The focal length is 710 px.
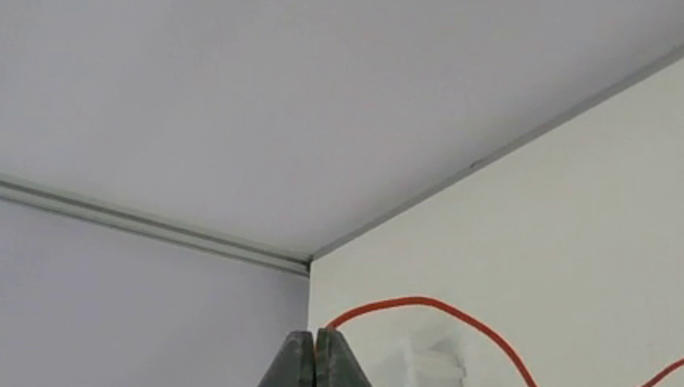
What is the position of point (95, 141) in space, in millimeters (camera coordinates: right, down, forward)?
(-305, -64, 872)

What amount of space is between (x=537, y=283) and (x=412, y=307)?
0.206m

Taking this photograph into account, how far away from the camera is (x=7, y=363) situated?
899 mm

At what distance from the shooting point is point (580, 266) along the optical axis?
69.0 cm

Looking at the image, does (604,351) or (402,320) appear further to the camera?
(402,320)

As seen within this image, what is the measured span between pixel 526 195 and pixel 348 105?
8.65 inches

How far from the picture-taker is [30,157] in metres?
0.910

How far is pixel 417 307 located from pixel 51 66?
0.507 m

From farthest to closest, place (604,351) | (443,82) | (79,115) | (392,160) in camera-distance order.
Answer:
(392,160), (79,115), (443,82), (604,351)

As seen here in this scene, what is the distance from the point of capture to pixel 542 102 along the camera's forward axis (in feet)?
2.524

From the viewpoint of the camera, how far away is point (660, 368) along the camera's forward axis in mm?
584

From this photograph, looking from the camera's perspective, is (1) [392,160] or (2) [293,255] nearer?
(1) [392,160]

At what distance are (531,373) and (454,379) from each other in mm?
100

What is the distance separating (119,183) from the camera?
0.966 meters

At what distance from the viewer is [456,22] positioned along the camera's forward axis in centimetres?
66.9

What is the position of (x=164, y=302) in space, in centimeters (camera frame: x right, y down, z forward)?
(-26.8, 16.5, 104.4)

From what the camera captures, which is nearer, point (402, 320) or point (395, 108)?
point (395, 108)

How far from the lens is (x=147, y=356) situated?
1000 millimetres

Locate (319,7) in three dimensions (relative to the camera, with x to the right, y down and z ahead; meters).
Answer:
(-0.021, -0.168, 0.657)

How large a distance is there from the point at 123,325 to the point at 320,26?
55.7 centimetres

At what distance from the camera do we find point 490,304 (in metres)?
0.778

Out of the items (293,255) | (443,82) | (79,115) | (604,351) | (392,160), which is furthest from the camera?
(293,255)

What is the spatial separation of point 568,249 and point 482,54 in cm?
21.1
